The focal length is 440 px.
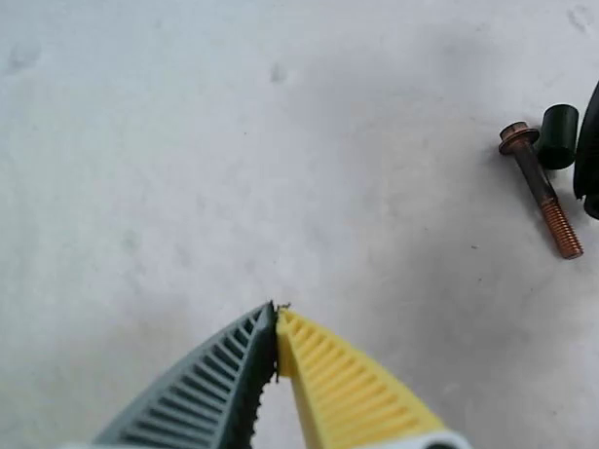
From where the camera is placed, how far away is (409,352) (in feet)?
0.628

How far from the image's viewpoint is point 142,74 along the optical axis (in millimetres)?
276

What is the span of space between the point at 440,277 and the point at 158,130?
0.572ft

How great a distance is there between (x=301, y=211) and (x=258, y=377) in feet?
0.412

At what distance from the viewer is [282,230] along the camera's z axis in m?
0.223

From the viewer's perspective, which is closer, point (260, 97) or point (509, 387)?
point (509, 387)

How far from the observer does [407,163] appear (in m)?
0.243

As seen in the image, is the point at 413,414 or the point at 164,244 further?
the point at 164,244

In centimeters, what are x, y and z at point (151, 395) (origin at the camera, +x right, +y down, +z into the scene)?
(-3.1, 3.6, 9.2)

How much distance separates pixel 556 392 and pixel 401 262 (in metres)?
0.084

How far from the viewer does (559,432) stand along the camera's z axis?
177mm

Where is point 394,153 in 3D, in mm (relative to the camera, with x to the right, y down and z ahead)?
(54, -40, 247)

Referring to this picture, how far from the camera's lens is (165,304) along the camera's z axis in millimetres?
205

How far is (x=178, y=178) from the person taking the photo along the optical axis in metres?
0.240

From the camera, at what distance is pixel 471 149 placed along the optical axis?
0.248 m

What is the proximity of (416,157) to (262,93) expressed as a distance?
100 mm

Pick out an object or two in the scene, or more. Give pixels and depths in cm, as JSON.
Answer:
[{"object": "loose bolt", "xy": [542, 201], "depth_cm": 22.6}, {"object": "short black cylinder", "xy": [557, 137], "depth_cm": 23.2}]

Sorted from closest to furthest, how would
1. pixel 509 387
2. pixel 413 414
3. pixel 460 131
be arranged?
pixel 413 414, pixel 509 387, pixel 460 131
